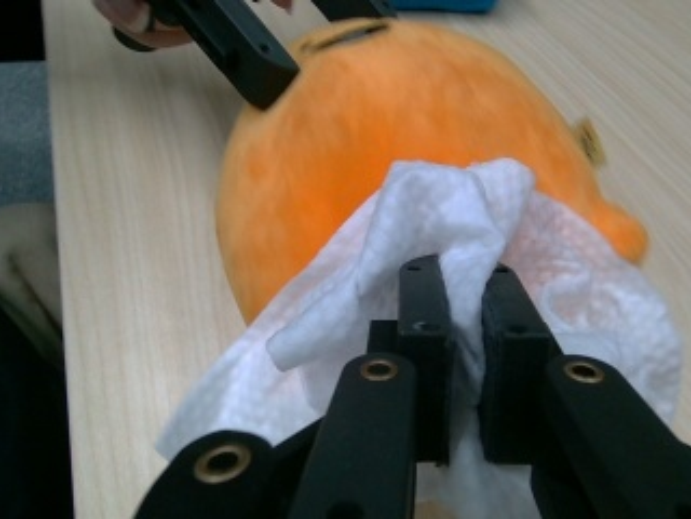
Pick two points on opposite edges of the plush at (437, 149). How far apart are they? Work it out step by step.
True span ≈ 10.7 cm
Opposite edges: (221, 182), (569, 130)
Span in the image = sqrt((569 - 221)^2 + (182 - 130)^2) = 352 px
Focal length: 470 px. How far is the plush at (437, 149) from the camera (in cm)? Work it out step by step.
Distance = focal length * true span / span in the image = 470 * 10.7 / 352 = 14.3 cm
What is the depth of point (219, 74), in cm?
28.4
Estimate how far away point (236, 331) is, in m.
0.187
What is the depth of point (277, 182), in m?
0.124
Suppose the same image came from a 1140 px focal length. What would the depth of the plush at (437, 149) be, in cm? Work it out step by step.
Distance = focal length * true span / span in the image = 1140 * 10.7 / 352 = 34.7 cm
